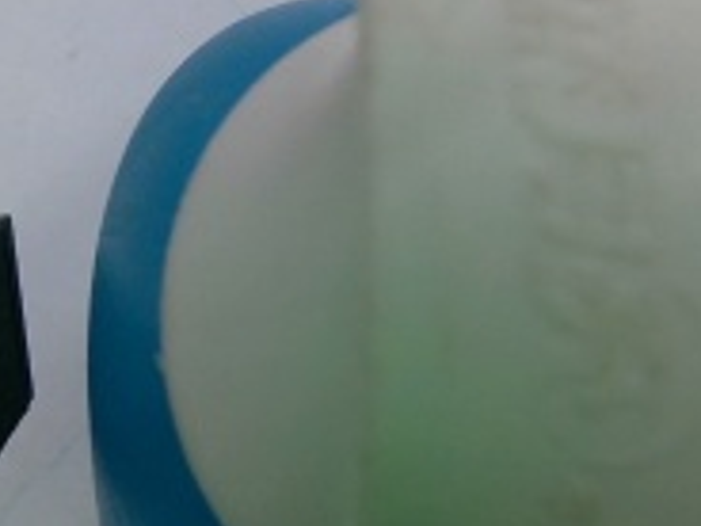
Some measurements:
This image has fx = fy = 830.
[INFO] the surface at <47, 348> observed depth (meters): 0.22
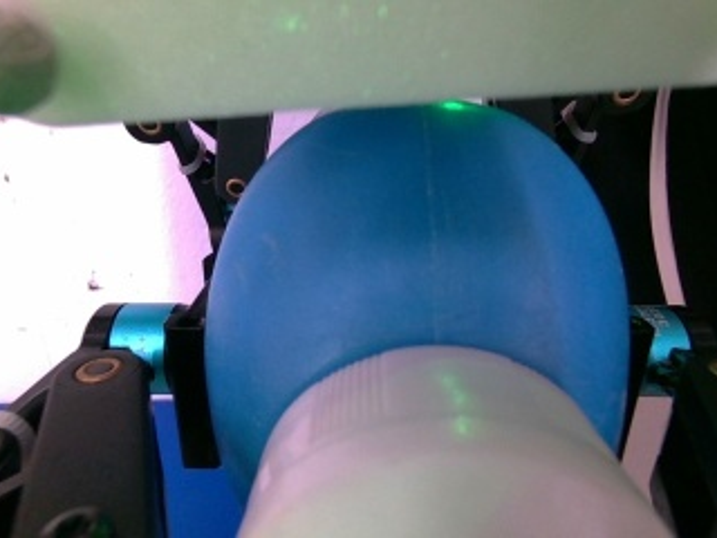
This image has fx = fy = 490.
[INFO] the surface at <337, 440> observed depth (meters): 0.06
